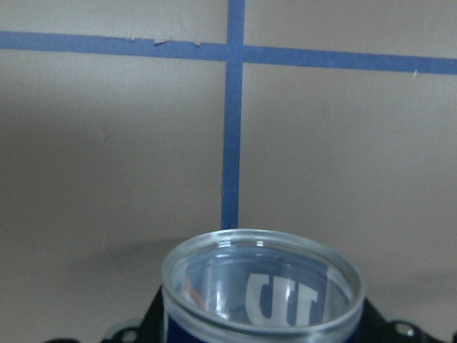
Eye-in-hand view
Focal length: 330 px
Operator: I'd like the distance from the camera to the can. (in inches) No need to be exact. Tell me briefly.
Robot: About 7 inches.
